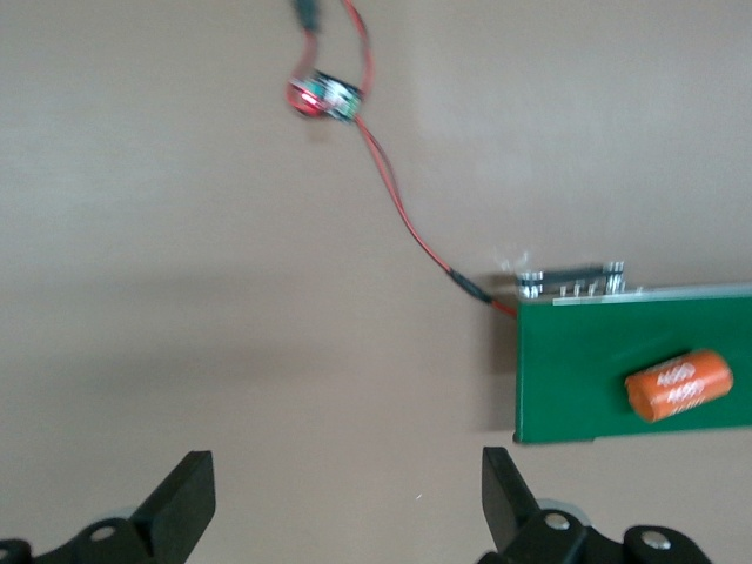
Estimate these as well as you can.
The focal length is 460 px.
**Question:** Planning a pinch grasp: is the orange cylinder near [672, 387] narrower than the 2.6 centimetres finger gap?
**Answer:** No

**Question:** How long would the orange cylinder near [672, 387] be if I held it up to a ruler? A rough figure will do. Spell it out.
**Answer:** Ten centimetres

